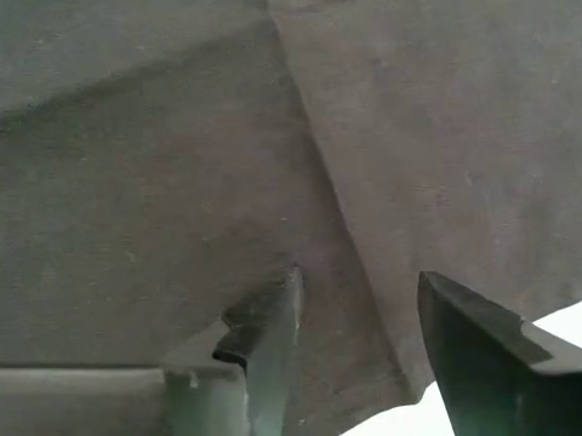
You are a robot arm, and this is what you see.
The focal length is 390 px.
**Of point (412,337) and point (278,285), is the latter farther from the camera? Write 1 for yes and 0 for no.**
0

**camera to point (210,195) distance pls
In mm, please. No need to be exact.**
111 mm

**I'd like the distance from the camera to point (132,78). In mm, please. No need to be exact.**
106 mm

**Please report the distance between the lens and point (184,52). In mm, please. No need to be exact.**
108 mm

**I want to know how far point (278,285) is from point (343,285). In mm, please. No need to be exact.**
29 mm

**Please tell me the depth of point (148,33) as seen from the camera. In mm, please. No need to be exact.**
106 mm

